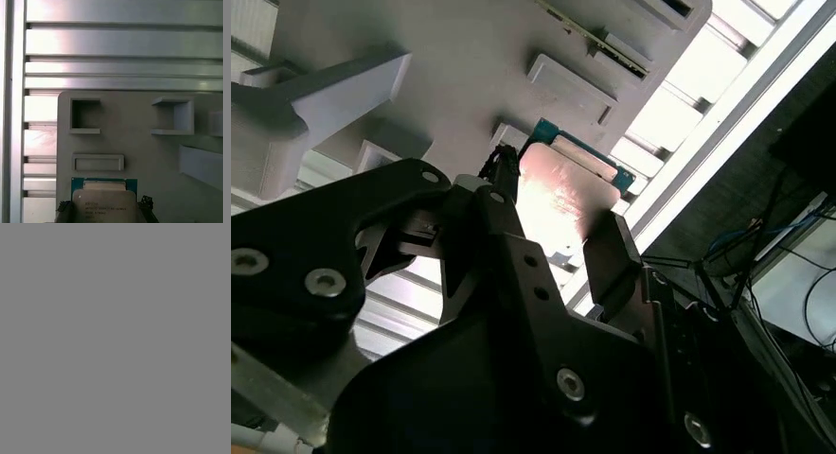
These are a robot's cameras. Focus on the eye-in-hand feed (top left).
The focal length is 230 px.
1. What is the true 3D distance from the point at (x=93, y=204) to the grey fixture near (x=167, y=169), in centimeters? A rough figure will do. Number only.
14
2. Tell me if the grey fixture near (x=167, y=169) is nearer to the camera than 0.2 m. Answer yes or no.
no
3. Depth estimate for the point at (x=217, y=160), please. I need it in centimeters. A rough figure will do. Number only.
20
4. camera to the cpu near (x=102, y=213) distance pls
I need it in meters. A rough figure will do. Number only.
0.15
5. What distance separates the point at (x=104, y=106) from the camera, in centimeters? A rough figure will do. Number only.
27
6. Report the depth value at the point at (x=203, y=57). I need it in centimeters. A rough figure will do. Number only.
29
